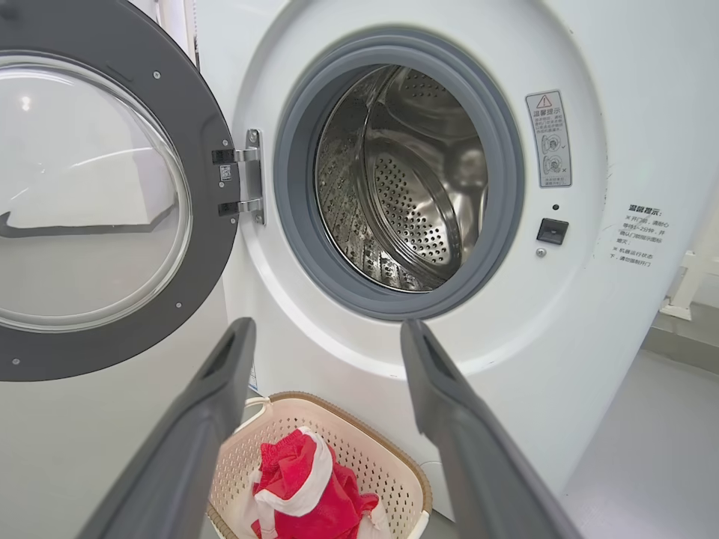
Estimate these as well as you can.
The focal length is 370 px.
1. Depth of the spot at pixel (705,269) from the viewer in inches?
42.1 in
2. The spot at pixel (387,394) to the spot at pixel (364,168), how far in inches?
21.9 in
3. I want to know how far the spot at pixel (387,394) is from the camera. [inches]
20.9 in
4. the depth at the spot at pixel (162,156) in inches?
17.6 in
